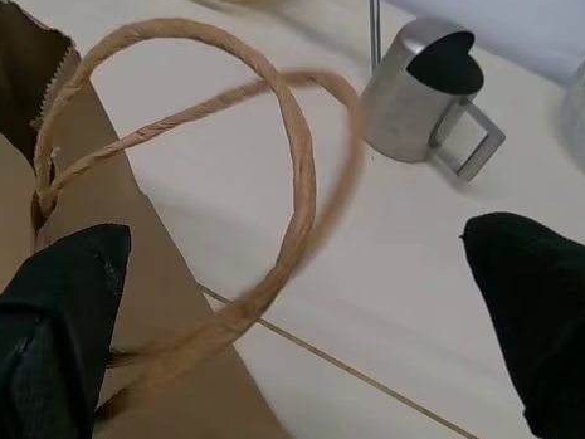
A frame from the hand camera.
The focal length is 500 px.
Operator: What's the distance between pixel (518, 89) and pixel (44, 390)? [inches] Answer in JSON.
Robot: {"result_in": 22.4}
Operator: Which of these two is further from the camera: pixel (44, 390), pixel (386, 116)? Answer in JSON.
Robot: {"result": "pixel (386, 116)"}
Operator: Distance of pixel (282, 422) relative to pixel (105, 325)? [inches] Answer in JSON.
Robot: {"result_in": 7.7}
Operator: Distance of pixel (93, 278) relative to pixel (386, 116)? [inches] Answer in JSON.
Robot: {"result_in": 13.2}
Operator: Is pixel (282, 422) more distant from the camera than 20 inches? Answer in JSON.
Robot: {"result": false}
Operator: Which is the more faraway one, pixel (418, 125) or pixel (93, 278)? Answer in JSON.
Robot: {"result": "pixel (418, 125)"}
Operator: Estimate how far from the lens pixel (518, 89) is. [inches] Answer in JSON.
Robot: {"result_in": 21.1}
